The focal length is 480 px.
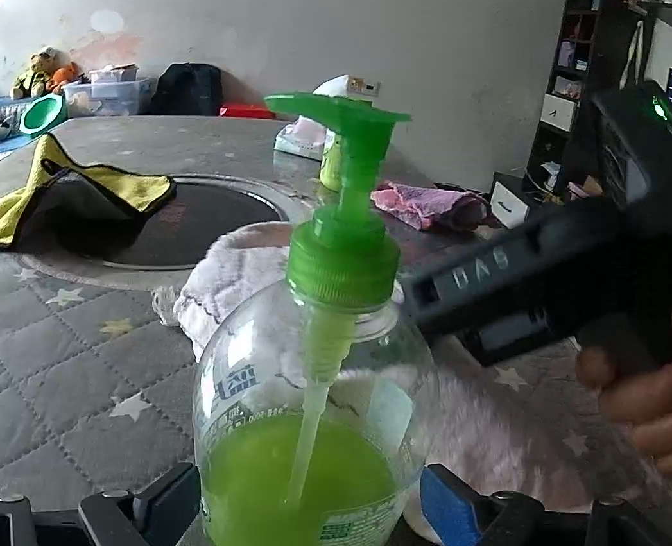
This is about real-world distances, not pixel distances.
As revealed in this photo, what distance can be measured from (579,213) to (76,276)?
1.125ft

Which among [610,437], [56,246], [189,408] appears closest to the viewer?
[189,408]

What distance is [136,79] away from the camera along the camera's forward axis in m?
2.280

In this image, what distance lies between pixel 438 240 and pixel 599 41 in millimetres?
2419

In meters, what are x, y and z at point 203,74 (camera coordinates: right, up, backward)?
(-0.655, 1.043, -2.241)

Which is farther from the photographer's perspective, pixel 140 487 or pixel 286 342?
pixel 140 487

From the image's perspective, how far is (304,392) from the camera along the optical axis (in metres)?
0.112

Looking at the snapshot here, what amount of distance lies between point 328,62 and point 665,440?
256.0 centimetres

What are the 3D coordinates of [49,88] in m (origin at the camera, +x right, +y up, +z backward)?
(-1.542, 1.097, -2.168)

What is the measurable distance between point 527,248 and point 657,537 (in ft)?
0.362

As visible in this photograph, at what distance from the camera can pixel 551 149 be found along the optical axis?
257.2 cm

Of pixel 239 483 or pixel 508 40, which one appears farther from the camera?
pixel 508 40

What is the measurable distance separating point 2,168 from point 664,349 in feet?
2.572

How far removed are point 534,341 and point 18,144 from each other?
2418 mm

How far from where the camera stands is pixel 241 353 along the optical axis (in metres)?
0.120

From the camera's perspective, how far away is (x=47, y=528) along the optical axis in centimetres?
7.5

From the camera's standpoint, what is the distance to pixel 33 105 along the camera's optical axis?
78.75 inches

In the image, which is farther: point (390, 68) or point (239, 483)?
point (390, 68)

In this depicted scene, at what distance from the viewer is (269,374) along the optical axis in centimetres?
11.5

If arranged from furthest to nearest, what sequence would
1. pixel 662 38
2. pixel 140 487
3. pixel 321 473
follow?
pixel 662 38
pixel 140 487
pixel 321 473

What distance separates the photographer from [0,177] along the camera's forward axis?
0.545 meters

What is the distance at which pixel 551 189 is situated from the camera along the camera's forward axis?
2.537 meters

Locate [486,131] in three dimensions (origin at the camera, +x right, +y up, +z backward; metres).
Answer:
(0.883, 0.859, -2.661)
